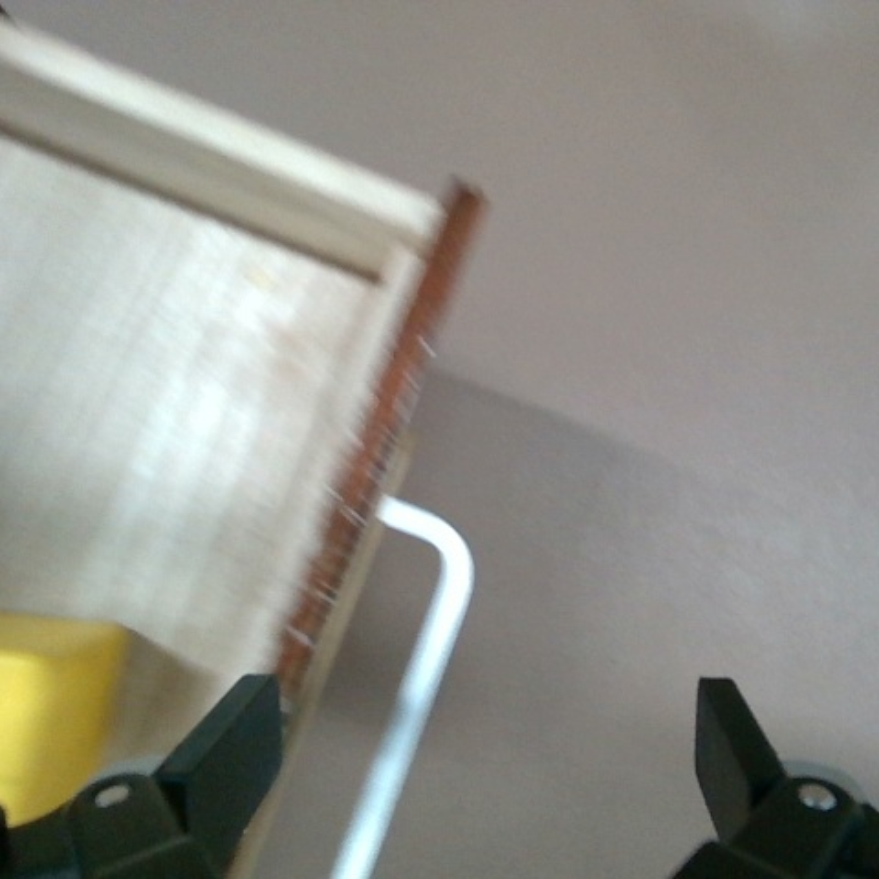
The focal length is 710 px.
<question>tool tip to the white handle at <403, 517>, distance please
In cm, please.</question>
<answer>~8.1 centimeters</answer>
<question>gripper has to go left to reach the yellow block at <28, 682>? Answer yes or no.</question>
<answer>yes</answer>
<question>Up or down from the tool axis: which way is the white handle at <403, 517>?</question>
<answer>up</answer>
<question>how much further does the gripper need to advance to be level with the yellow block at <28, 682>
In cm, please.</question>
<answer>~0.7 centimeters</answer>
